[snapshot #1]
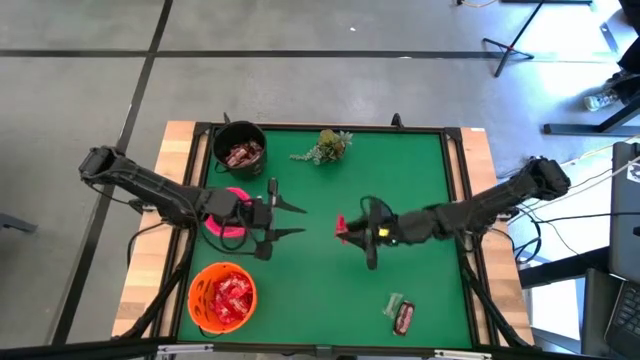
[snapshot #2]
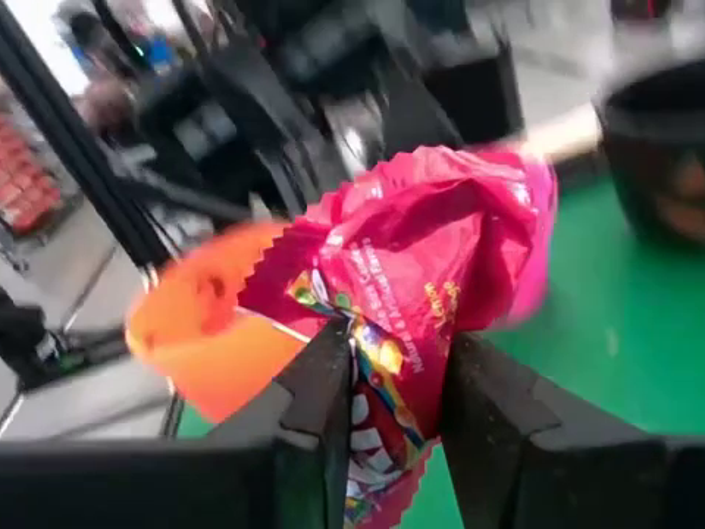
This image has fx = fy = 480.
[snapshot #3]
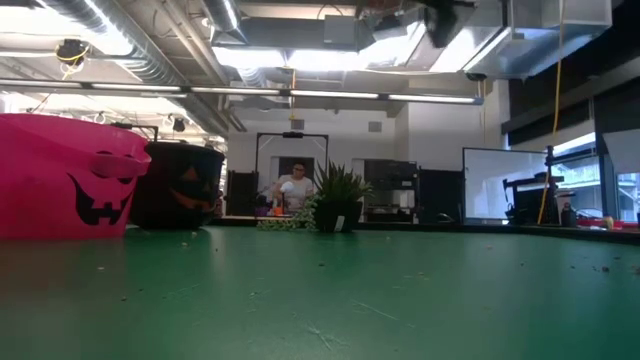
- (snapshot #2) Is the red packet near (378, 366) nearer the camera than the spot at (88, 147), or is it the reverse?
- the red packet near (378, 366)
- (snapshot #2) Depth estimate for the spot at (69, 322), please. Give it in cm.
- ~290 cm
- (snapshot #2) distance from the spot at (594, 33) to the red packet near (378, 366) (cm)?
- ~472 cm
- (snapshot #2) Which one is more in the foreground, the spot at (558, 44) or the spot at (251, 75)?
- the spot at (251, 75)
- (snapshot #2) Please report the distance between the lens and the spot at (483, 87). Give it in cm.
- ~254 cm
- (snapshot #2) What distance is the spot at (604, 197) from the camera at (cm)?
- ~57 cm
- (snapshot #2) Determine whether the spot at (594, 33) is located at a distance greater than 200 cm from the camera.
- yes
